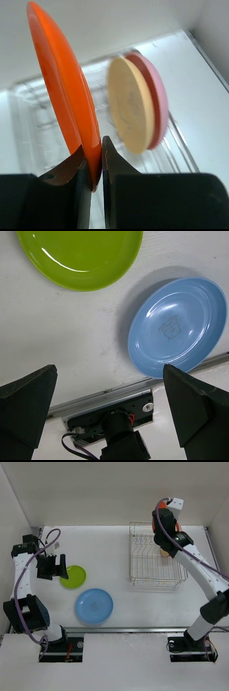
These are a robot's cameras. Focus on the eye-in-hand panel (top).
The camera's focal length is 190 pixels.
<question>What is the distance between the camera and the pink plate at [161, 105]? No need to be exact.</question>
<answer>about 297 mm</answer>
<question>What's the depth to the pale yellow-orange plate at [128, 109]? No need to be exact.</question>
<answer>about 397 mm</answer>
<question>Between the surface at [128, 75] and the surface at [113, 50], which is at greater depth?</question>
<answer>the surface at [113, 50]</answer>
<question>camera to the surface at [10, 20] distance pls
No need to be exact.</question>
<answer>about 371 mm</answer>
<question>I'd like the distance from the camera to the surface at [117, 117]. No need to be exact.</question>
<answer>about 455 mm</answer>
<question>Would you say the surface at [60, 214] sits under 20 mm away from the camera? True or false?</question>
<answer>false</answer>
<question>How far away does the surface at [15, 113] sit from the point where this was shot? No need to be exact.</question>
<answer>about 493 mm</answer>
